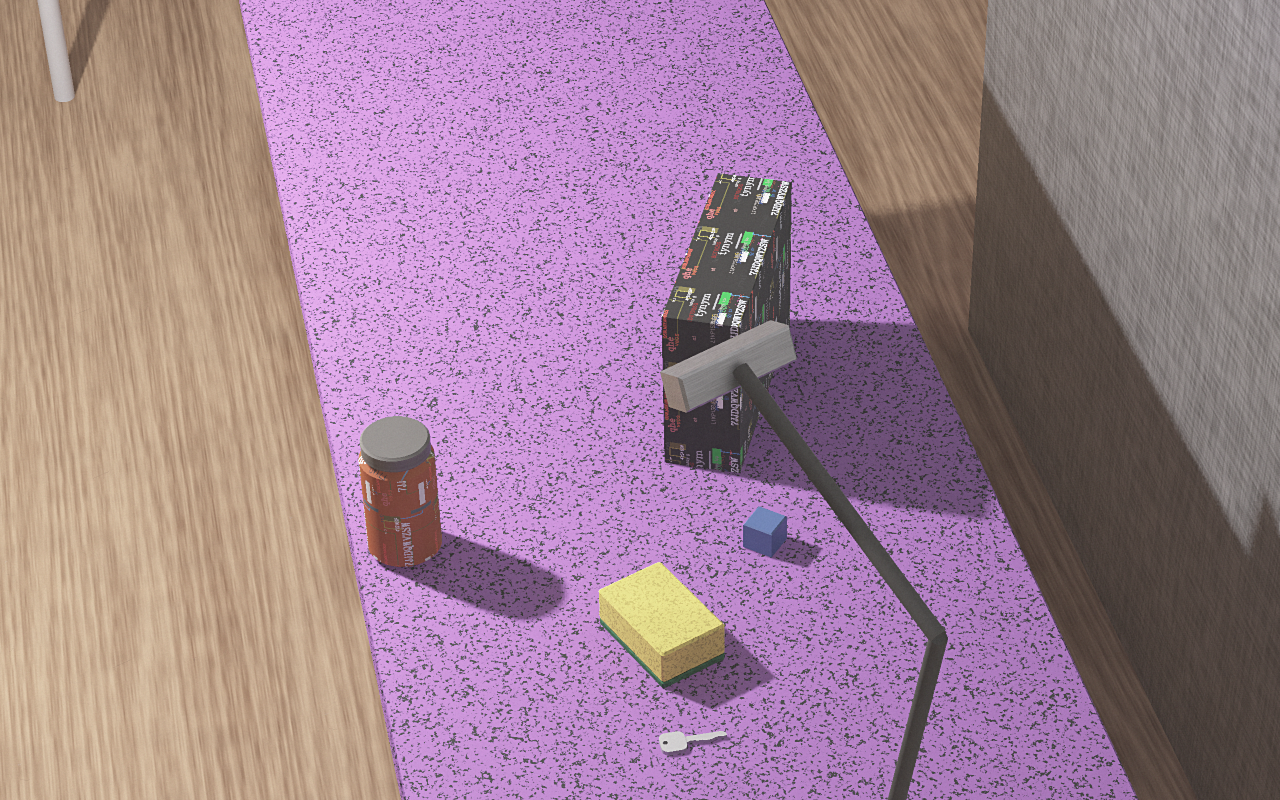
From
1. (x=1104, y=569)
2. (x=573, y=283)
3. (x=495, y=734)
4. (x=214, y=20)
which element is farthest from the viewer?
(x=214, y=20)

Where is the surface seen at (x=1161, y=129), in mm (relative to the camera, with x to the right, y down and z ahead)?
(497, -258, 2818)

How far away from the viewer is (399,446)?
91.51 inches

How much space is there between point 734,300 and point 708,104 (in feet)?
1.792

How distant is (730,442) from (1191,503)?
646mm

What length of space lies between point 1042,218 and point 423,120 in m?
0.747

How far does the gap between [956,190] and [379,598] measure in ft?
5.489

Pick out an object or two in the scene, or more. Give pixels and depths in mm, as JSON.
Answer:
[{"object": "box", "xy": [724, 305], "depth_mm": 2393}, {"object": "key", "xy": [681, 741], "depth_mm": 2225}]

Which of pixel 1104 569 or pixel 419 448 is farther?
pixel 1104 569

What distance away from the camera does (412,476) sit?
2326mm

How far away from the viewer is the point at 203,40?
13.706ft

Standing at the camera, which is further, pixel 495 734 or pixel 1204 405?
pixel 1204 405

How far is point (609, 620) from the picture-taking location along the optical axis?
2.312 metres

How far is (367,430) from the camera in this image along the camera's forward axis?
2340 millimetres

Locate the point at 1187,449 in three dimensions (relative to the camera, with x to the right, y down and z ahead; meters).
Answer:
(0.534, 0.048, 2.881)

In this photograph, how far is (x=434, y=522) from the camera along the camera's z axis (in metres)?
2.372

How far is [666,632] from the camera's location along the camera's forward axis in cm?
227.0

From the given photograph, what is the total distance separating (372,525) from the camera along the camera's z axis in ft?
7.759
